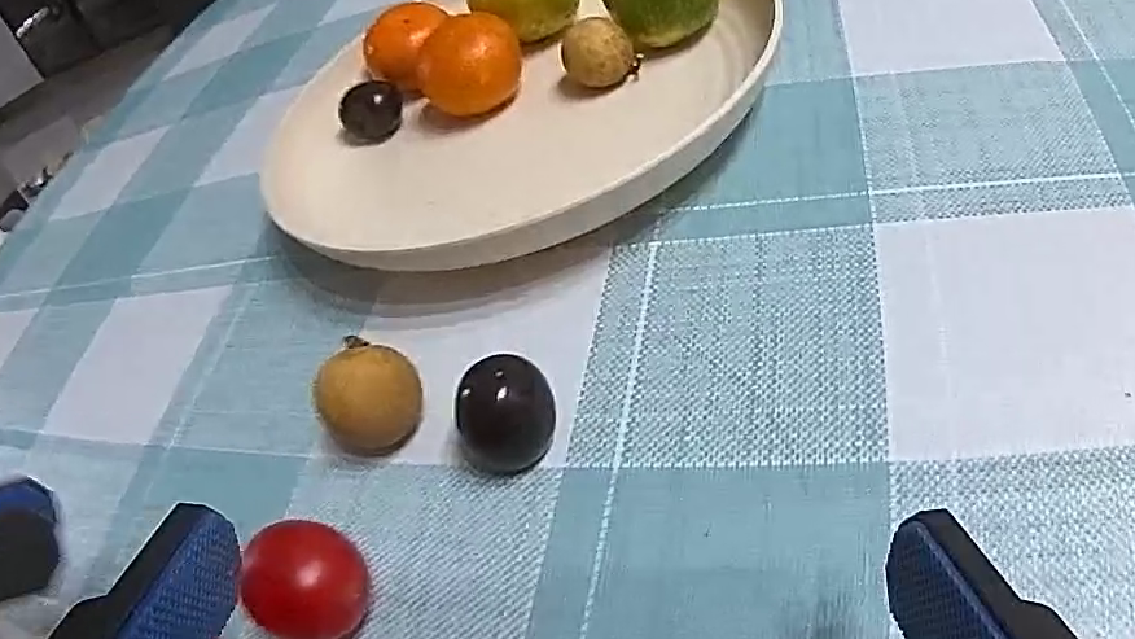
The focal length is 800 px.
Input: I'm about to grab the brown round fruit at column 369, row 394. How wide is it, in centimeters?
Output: 2.9 cm
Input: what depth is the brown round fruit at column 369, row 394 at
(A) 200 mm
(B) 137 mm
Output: A
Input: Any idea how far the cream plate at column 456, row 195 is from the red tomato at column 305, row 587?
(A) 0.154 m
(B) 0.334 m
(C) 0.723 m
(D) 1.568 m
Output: A
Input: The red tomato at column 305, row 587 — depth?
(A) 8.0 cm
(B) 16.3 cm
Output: B
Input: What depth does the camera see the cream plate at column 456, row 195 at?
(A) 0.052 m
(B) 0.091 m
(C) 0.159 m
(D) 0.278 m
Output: D
